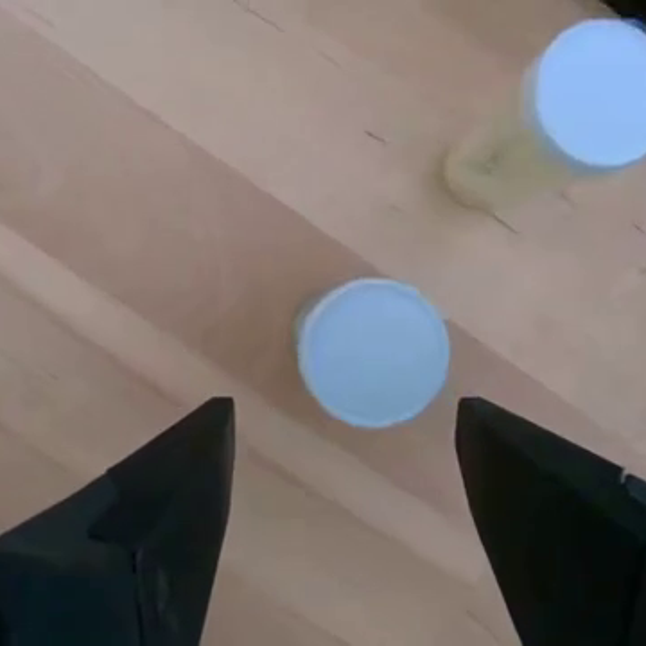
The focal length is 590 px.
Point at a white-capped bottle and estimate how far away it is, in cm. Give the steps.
Location: (372, 352)
Opposite edges: (296, 353), (449, 353)
Span in the image = 449 - 296 = 153 px
Real span ≈ 2.6 cm
Depth = focal length × real span / span in the image = 590 × 2.6 / 153 = 10.0 cm
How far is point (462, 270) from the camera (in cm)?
16.1
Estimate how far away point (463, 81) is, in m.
0.16
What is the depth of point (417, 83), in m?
0.16
